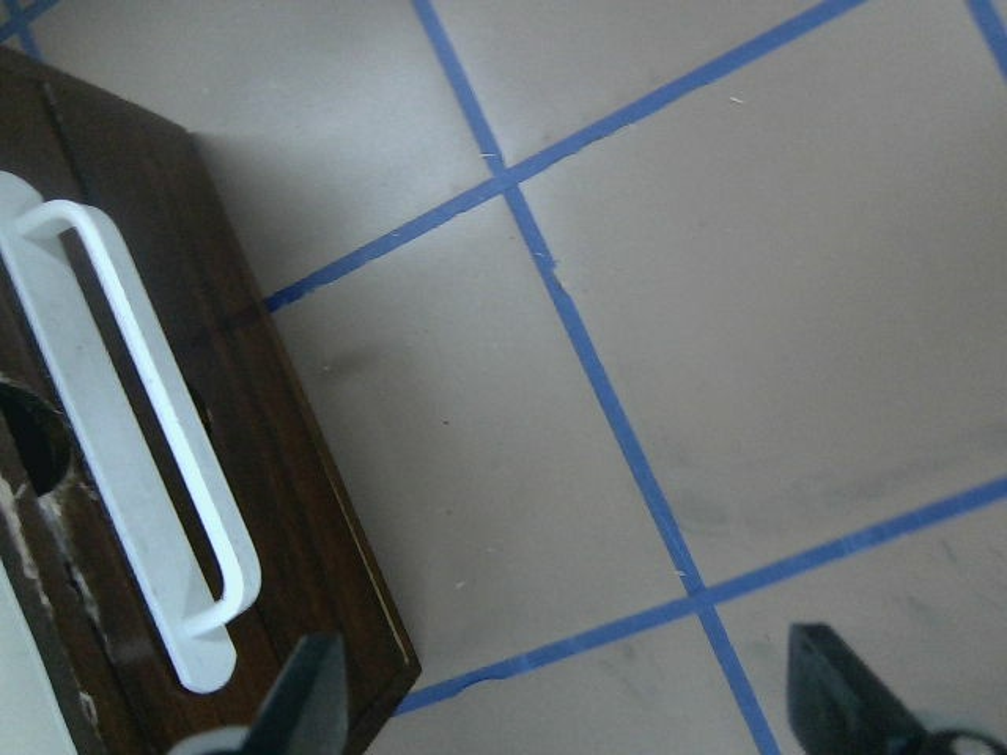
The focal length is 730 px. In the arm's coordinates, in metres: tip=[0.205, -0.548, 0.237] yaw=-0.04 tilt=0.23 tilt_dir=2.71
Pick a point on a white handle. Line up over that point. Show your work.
White handle: at (191, 620)
Spot straight below the gripper: (623, 484)
Offset right in the picture: about -0.147 m
Offset up in the picture: about -0.029 m
Picture right, in the arm's axes = (cos(yaw), sin(yaw)) = (cos(-0.04), sin(-0.04)) = (0.999, -0.040)
Picture up, in the arm's axes = (-sin(yaw), cos(yaw)) = (0.040, 0.999)
Move = offset right * picture right + offset up * picture up = -0.147 * (0.999, -0.040) + (-0.029) * (0.040, 0.999) = (-0.148, -0.023) m
Goal = tip + move = (0.205, -0.548) + (-0.148, -0.023) = (0.057, -0.571) m
Length of the move = sqrt((-0.148)^2 + (-0.023)^2) = 0.150 m
Lined up to begin with (within 0.02 m)? 0.150 >= 0.02, so no
